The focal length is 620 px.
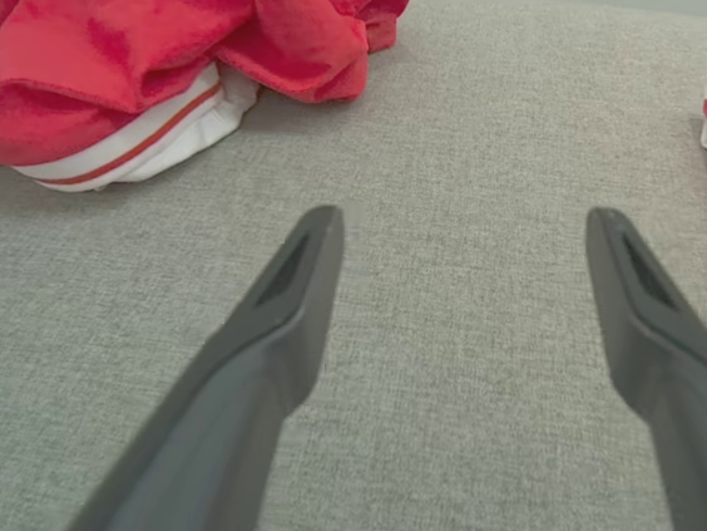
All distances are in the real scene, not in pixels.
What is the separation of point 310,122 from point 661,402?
0.702 feet

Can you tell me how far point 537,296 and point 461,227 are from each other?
3.8cm

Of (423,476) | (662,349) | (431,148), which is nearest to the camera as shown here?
(662,349)

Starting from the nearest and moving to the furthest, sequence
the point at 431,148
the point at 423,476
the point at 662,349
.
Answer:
the point at 662,349 → the point at 423,476 → the point at 431,148

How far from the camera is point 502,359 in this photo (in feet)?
0.608

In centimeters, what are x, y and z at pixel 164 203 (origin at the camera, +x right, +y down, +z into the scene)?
(-6.8, -2.3, 23.6)

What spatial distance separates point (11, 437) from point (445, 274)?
5.14 inches

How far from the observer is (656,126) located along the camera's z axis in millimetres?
258

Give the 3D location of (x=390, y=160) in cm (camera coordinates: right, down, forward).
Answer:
(1.5, -4.2, 24.8)

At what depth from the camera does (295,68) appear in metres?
0.241

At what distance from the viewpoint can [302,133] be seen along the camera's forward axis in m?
0.261

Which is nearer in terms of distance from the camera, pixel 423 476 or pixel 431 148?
pixel 423 476

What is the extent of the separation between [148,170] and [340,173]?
0.228 ft

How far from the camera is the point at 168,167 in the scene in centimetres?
24.9

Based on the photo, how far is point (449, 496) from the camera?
162 millimetres

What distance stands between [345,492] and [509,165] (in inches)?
5.53

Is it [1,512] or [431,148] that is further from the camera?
[431,148]

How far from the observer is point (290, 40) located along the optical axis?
0.758ft

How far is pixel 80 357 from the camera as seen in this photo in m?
0.196

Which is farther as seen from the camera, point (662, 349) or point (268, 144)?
point (268, 144)

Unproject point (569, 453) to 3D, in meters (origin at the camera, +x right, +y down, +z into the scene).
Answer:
(0.059, 0.051, 0.167)

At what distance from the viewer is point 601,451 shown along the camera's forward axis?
0.167 m

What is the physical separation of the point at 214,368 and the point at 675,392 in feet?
0.186
